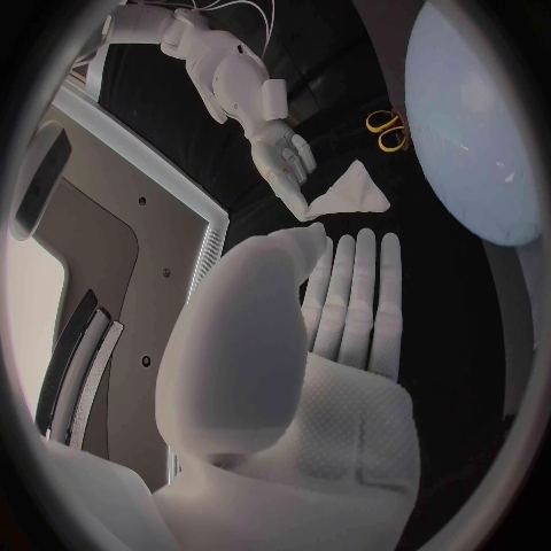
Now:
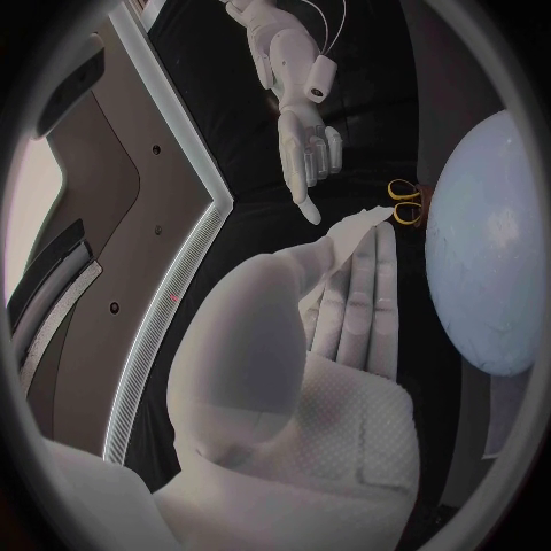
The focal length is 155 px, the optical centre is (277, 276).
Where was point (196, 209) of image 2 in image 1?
[196, 237]
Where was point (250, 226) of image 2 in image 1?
[251, 229]
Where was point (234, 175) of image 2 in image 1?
[221, 189]
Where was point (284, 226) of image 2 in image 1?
[282, 214]
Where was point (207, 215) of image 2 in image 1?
[207, 238]
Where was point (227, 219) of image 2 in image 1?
[227, 234]
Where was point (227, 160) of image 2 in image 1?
[210, 179]
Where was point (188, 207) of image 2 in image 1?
[188, 239]
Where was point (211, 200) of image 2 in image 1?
[207, 223]
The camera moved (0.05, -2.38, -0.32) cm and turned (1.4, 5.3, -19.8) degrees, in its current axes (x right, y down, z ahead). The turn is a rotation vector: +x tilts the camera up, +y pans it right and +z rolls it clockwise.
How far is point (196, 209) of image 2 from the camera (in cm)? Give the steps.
Same point in image 1: (196, 237)
Lens distortion: too large to triangulate
Depth by eye: about 126.4 cm
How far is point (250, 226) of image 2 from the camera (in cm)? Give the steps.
Same point in image 1: (251, 229)
Lens distortion: too large to triangulate
Depth by eye: about 128.1 cm
